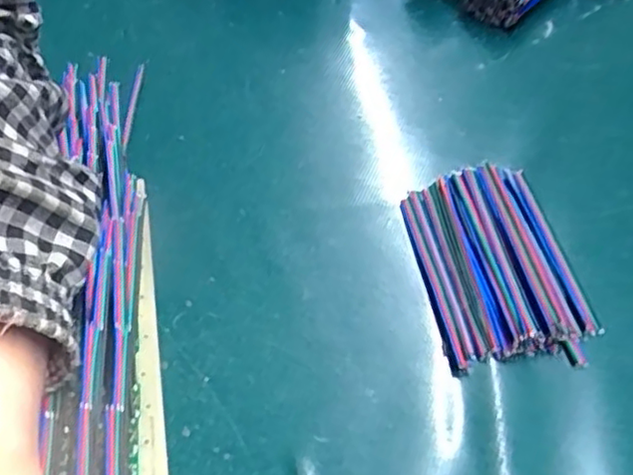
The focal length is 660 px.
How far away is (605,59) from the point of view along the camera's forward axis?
1.323 feet

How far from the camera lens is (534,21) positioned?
1.448 feet

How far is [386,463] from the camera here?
0.839 ft

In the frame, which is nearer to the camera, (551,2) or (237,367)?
(237,367)

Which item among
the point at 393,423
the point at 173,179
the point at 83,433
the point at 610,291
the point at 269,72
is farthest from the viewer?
the point at 269,72

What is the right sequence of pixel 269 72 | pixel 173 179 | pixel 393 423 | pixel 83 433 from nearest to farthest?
pixel 83 433 → pixel 393 423 → pixel 173 179 → pixel 269 72

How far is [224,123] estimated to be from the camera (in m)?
0.375

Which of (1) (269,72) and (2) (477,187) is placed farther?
(1) (269,72)

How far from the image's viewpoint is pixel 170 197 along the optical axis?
0.342m

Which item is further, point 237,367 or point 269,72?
point 269,72

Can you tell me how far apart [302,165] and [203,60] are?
4.47 inches

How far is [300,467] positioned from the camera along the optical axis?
25.2 cm

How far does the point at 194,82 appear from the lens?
1.311 ft

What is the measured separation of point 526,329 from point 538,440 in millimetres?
44

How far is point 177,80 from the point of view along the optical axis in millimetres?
400

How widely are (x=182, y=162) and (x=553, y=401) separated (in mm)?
216

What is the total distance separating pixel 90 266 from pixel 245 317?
75 mm

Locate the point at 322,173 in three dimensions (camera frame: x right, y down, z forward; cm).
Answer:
(0.3, -3.4, 35.1)

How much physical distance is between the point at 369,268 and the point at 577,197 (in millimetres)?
116

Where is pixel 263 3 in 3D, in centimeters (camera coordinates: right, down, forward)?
(-3.7, -16.4, 46.2)

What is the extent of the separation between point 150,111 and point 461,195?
0.601 feet

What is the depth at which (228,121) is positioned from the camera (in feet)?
1.235

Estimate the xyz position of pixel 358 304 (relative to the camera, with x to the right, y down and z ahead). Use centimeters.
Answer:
(1.9, 3.0, 29.9)
